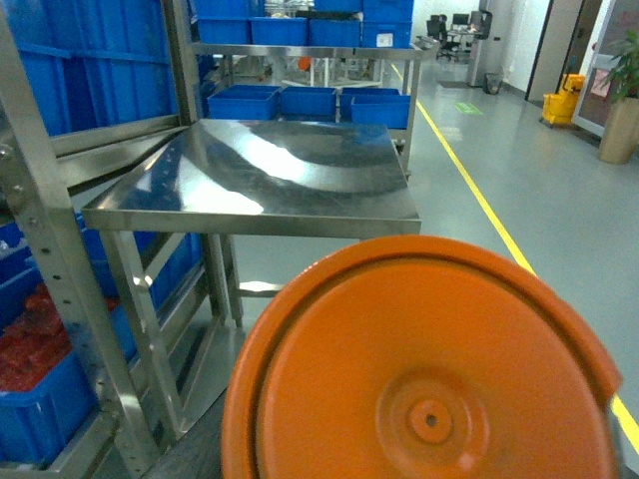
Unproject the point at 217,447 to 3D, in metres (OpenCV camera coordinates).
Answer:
(-0.021, 0.038, 0.076)

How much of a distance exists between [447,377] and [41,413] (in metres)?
0.825

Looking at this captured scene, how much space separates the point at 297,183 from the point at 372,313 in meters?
0.702

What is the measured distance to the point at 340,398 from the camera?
80 millimetres

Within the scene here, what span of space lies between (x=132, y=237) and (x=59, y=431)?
38.1 centimetres

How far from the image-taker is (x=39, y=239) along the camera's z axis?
58.3 centimetres

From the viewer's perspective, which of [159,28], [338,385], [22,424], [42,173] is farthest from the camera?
[159,28]

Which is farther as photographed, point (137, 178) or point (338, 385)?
point (137, 178)

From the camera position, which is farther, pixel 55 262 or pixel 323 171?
pixel 323 171

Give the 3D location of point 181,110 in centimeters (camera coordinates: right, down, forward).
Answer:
(-40.3, -38.2, 110.3)

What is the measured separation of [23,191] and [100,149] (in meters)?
0.216

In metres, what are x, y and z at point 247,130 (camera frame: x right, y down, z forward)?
(-0.215, -0.318, 1.074)

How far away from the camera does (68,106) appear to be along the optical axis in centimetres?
83.8

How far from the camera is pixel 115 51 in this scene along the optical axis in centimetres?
86.6

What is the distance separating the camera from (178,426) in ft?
3.120

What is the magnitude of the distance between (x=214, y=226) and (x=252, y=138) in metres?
0.441

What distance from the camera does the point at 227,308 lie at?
4.987ft

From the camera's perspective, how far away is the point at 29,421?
0.677m

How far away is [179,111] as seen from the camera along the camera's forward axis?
110.7cm

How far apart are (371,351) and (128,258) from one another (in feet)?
2.334

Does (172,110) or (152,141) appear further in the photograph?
(172,110)

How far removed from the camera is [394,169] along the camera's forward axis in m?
0.840

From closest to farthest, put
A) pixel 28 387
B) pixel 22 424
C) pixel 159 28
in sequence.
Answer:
pixel 22 424 < pixel 28 387 < pixel 159 28
